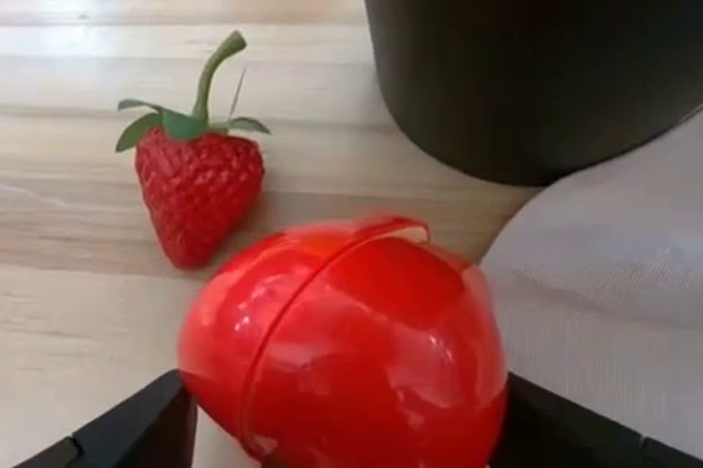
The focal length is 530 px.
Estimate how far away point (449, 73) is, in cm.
11.4
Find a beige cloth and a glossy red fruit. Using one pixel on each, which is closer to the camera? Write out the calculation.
Beige cloth: at (664, 261), depth ≈ 12.2 cm
Glossy red fruit: at (340, 394), depth ≈ 7.6 cm
Compare the depths: 7.6 < 12.2
Closer: glossy red fruit
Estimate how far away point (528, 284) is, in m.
0.130
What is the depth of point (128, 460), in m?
0.068
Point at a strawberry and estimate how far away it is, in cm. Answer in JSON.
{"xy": [199, 181], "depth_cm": 12.6}
